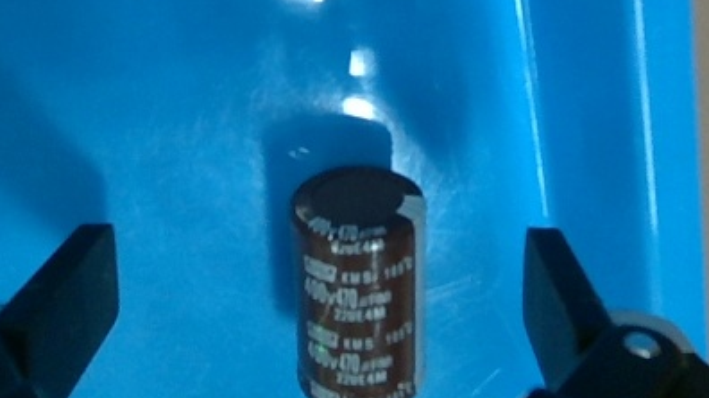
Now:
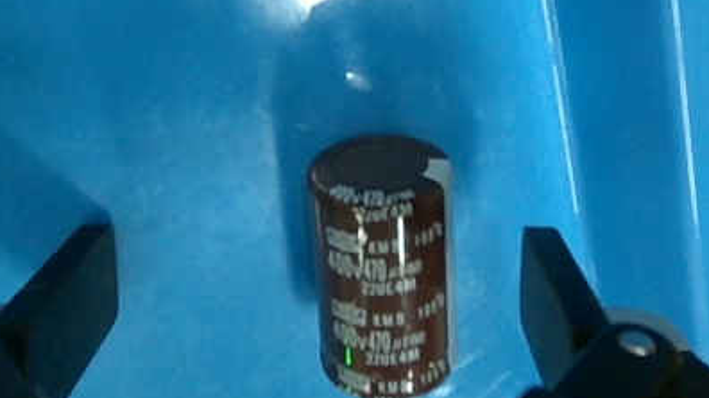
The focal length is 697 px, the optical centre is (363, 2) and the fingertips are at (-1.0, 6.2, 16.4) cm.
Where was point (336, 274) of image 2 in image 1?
[312, 299]
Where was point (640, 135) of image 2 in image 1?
[605, 155]
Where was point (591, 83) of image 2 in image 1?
[562, 106]
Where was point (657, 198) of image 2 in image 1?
[619, 205]
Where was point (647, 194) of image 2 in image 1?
[610, 202]
